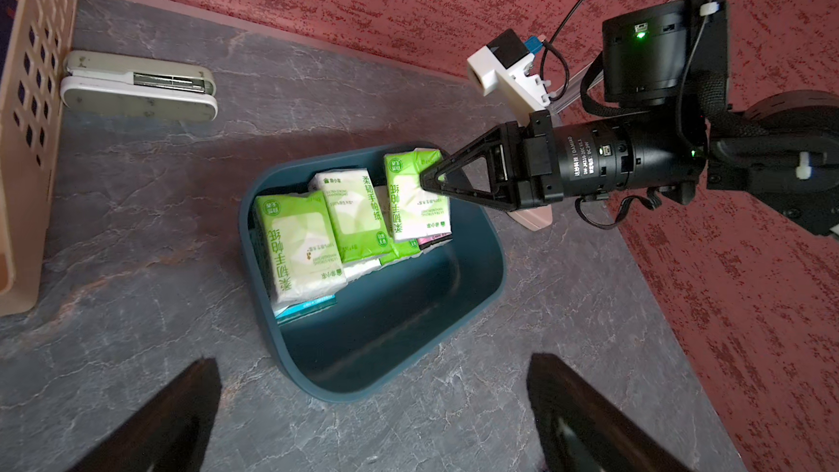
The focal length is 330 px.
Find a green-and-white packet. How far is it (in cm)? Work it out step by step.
Position in the image: (417, 201)
Edges: (413, 150), (423, 237)
Apparent span = √((423 - 413)² + (237 - 150)²) = 88 px
Real span ≈ 7.7 cm
Depth = focal length · real span / apparent span = 330 · 7.7 / 88 = 28.9 cm
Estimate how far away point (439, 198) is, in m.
0.316
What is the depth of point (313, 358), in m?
0.260
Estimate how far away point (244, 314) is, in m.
0.253
